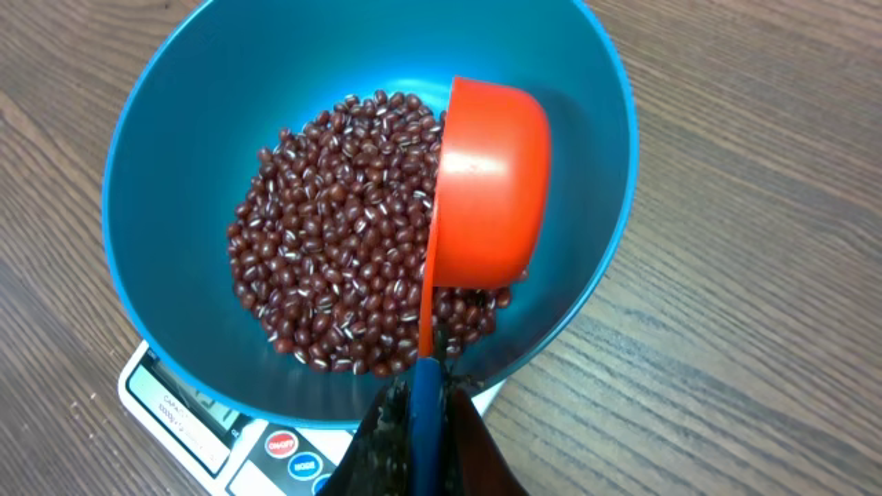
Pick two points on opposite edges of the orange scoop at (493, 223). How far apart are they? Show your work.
True span ≈ 2.9 cm
Opposite edges: (433, 215), (538, 230)
Span in pixels = √((538 − 433)² + (230 − 215)²) = 106 px
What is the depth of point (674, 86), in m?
0.241
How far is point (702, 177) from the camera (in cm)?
22.4
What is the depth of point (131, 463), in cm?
21.8
